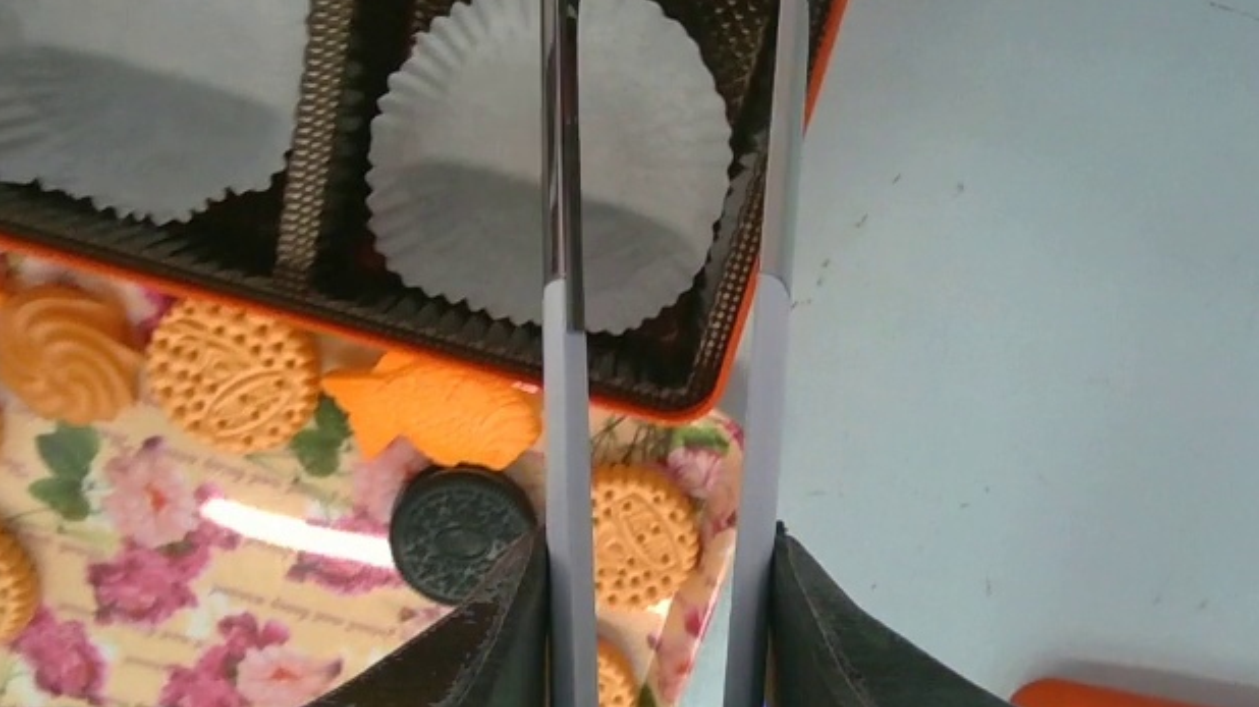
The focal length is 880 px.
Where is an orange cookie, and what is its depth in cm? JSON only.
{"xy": [68, 359], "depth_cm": 24.6}
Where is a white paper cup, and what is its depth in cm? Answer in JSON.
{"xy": [115, 68], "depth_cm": 22.7}
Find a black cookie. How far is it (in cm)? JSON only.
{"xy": [463, 510], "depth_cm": 26.7}
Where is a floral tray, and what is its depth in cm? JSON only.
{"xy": [210, 618], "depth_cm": 29.2}
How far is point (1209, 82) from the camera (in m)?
0.239
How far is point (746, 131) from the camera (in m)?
0.225
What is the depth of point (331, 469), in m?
0.273
